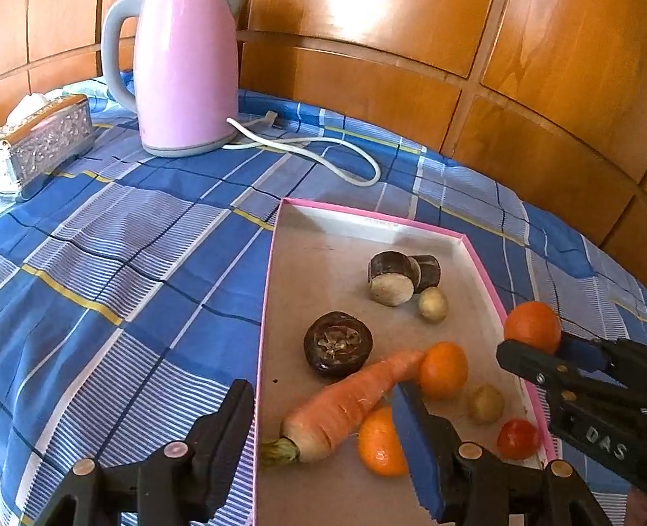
- Find the depth of the point at (205, 55). Give it in inches.
- 12.5 inches from the camera.
- hey which is further back, the point at (254, 263) or the point at (267, 509)
- The point at (254, 263), I'd say.
- From the camera's point of view, is the point at (310, 227) more than 30 inches away? Write 1 for yes and 0 for no.
- 0
- What's the distance between the point at (319, 457) and the point at (310, 227)? Give it in inches.
- That's roughly 8.0 inches.
